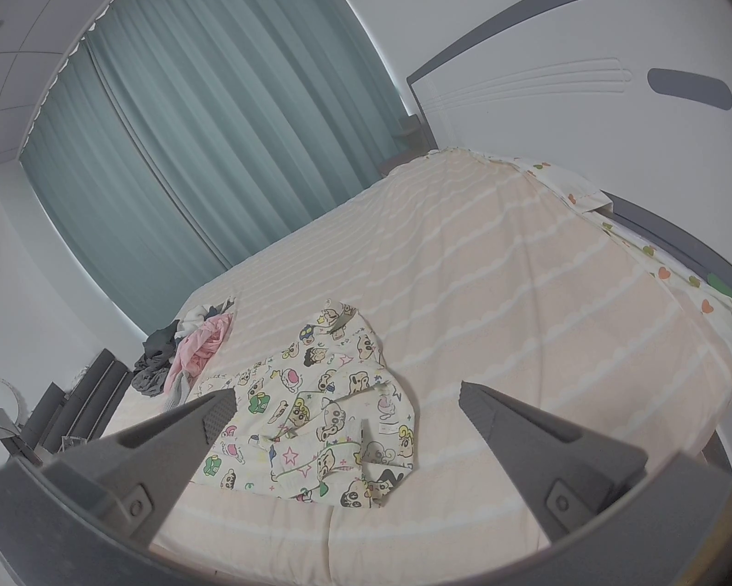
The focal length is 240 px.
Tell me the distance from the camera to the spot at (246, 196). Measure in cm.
About 146.5 centimeters
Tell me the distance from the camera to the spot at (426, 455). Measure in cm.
About 26.2 centimeters
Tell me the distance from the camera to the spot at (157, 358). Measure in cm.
About 69.3 centimeters
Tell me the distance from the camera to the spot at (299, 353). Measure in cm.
About 50.8 centimeters
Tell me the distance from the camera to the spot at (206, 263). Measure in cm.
About 169.2 centimeters
